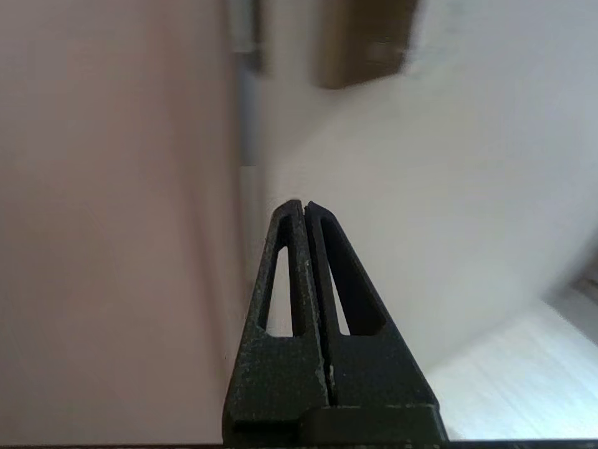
### Of the surface at 596,424 and the surface at 473,171, which has the smaller depth?
[A] the surface at 596,424
[B] the surface at 473,171
B

### Let me check the distance from the surface at 537,362 to the surface at 484,405.
[A] 82 millimetres
[B] 207 millimetres
[C] 130 millimetres
B

### Which of the surface at 247,175 and the surface at 484,405 is at the greater distance from the camera?
[A] the surface at 484,405
[B] the surface at 247,175
A

